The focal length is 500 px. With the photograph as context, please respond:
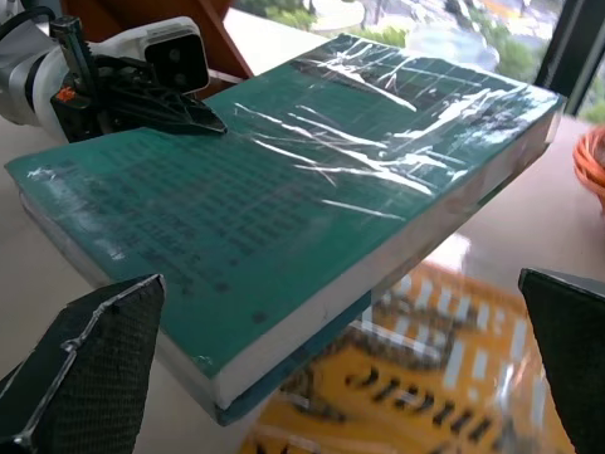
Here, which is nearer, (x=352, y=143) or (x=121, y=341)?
(x=121, y=341)

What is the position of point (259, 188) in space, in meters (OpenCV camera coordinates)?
(-0.017, -0.016, 0.200)

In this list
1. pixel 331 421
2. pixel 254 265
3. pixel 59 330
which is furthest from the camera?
pixel 331 421

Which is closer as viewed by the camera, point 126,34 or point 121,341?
point 121,341

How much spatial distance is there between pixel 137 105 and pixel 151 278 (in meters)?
0.194

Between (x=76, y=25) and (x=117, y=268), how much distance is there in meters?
0.153

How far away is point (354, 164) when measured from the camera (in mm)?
213

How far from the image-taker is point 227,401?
5.68 inches

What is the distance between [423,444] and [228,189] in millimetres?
145

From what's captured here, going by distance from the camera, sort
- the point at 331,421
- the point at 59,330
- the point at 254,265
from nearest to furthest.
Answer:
the point at 59,330
the point at 254,265
the point at 331,421

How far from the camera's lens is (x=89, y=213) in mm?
190

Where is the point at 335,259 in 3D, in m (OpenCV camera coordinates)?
(0.012, 0.012, 0.177)

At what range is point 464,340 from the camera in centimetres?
27.9

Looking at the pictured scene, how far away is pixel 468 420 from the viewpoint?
0.238 meters

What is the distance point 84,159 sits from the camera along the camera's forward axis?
0.221 meters

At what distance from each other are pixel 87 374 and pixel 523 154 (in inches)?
9.64

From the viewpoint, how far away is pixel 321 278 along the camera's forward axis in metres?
0.168

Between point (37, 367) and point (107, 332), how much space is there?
1.2cm

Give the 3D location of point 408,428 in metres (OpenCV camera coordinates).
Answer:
(0.049, 0.094, 0.231)

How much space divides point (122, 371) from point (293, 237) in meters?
0.103

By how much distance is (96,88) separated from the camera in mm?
264

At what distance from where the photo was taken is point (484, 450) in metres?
0.227

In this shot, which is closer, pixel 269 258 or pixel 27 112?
pixel 269 258
